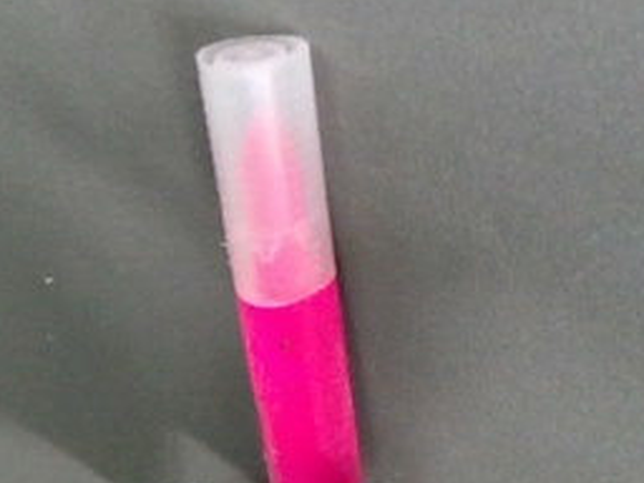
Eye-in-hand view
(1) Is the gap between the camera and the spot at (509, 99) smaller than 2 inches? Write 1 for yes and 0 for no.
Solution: 0
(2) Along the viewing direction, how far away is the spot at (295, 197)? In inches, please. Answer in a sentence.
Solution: The depth is 5 inches.
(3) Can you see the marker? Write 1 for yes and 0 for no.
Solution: 1
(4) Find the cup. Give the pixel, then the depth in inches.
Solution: I don't see the cup anywhere in the frame.
